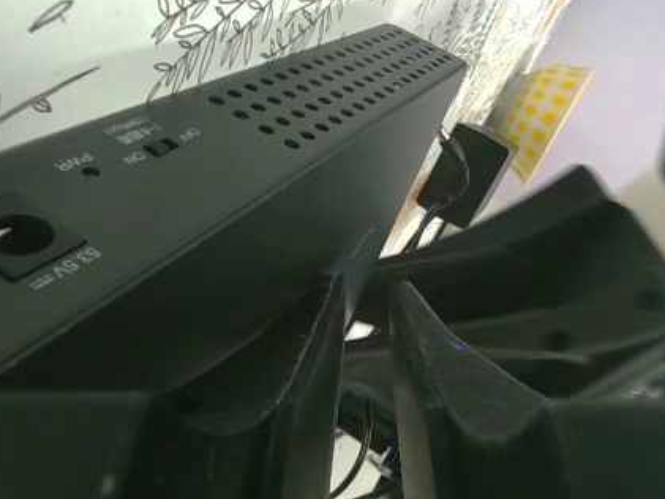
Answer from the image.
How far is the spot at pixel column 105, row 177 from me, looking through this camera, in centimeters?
8.1 cm
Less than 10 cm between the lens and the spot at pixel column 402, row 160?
nope
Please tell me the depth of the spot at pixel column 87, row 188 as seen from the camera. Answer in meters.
0.079 m
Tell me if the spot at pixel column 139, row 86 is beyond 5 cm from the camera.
yep
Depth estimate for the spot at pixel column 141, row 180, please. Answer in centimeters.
8.4 cm
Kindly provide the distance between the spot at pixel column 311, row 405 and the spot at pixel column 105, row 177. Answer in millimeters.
41 mm
